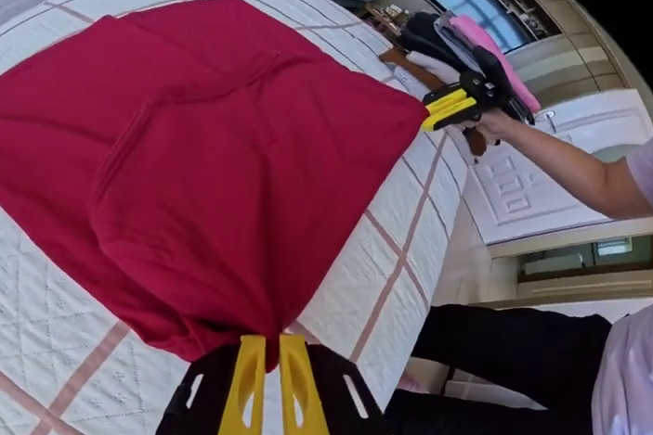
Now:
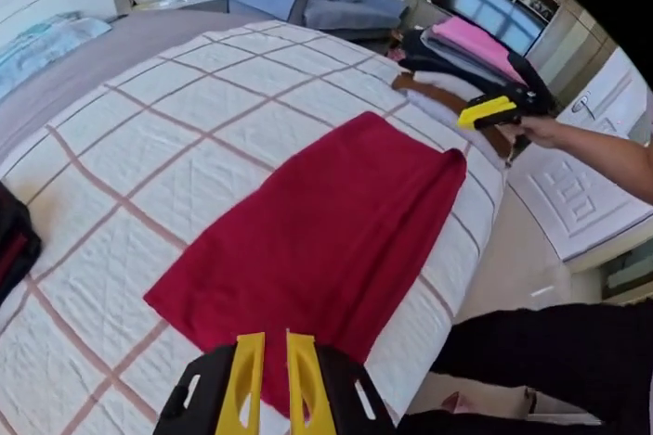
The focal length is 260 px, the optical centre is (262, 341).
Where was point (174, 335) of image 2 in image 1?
[133, 344]
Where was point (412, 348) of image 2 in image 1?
[397, 343]
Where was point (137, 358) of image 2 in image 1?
[83, 387]
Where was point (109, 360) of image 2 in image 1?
[38, 393]
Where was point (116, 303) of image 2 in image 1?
[36, 301]
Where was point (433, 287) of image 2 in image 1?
[415, 278]
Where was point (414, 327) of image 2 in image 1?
[400, 321]
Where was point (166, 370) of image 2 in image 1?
[128, 400]
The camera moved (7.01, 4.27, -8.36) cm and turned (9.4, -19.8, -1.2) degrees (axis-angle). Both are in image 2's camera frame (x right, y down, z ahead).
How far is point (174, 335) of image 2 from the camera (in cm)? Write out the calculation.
Same point in image 1: (133, 344)
Lens distortion: too large to triangulate
Depth ~ 28.9 cm
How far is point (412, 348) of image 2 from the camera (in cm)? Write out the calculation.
Same point in image 1: (397, 343)
Lens distortion: too large to triangulate
Depth ~ 31.3 cm
